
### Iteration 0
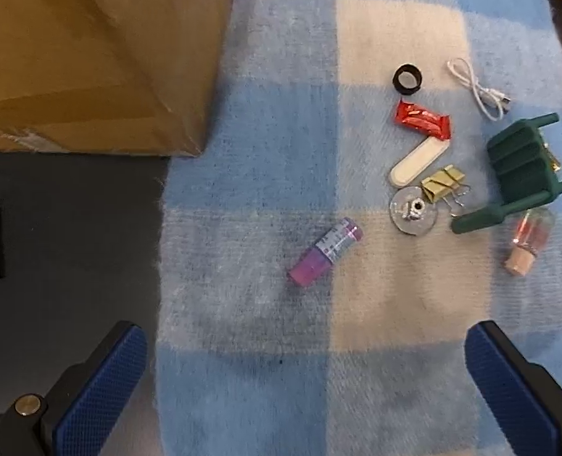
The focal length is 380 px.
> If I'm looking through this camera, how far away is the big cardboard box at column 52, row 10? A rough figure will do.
Estimated at 0.10 m.
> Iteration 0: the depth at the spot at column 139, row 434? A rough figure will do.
About 0.25 m.

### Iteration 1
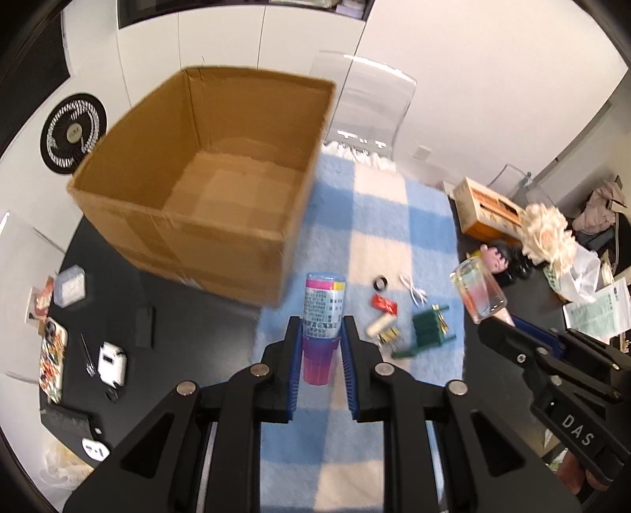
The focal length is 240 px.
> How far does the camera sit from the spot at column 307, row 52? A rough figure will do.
Approximately 0.78 m.
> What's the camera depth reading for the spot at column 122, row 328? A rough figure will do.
Depth: 0.29 m.
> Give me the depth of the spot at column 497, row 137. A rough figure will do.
I'd estimate 1.00 m.
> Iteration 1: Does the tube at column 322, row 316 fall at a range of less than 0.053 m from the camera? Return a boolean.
false
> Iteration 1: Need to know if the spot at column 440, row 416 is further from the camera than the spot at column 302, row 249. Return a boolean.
false
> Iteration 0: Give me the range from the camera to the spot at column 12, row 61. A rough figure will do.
Roughly 0.13 m from the viewpoint.
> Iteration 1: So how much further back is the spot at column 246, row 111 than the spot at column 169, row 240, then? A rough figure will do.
The spot at column 246, row 111 is 0.17 m farther back.
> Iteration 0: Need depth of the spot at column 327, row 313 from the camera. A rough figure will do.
I'd say 0.27 m.
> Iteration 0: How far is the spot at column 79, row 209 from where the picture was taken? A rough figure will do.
The camera is 0.28 m from the spot at column 79, row 209.
